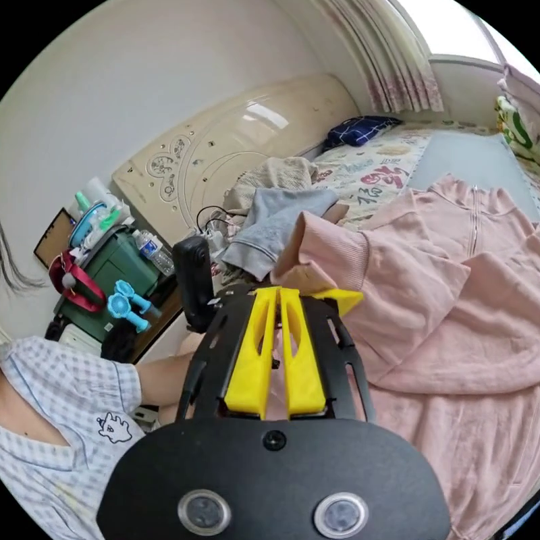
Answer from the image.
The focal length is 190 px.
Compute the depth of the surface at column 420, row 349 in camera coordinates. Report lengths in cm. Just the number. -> 21.8
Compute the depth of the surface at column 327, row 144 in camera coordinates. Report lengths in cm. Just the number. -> 128.4
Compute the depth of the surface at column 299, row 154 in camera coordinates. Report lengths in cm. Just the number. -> 126.8
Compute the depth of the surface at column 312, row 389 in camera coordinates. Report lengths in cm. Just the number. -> 5.8
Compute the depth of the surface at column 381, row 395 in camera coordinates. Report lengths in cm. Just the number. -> 20.7
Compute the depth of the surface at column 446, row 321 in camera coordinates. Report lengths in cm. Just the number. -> 21.8
